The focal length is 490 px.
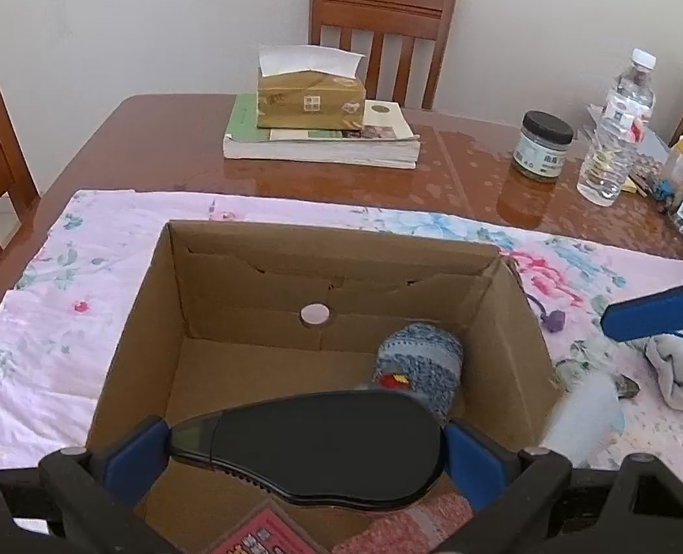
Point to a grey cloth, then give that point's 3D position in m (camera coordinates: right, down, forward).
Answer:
(673, 369), at (0.293, 0.074, 0.347)

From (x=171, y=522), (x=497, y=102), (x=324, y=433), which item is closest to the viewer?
(x=324, y=433)

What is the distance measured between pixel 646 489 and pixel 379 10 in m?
1.31

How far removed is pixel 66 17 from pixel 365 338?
1410 millimetres

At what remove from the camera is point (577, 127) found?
1.41m

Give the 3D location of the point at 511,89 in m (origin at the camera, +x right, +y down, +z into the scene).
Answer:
(0.523, -0.576, 1.346)

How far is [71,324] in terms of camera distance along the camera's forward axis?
0.34 m

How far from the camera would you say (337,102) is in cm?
56.0

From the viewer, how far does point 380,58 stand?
1.25 m

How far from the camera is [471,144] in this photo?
0.67 m

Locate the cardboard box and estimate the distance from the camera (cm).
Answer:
(520, 327), 27.5 cm

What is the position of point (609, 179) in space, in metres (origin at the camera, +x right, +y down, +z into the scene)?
(0.359, -0.134, 0.570)

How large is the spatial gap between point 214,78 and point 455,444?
4.622ft

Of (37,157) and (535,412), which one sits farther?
(37,157)

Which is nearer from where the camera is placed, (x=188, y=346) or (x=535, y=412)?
(x=535, y=412)

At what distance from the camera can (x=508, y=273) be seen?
0.956ft

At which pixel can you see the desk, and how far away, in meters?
(468,176), 0.591 meters

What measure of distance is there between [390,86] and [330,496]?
1331mm

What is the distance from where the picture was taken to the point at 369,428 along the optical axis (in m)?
0.14

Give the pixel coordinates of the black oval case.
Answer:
[312,446]

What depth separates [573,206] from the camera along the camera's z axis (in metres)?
0.58
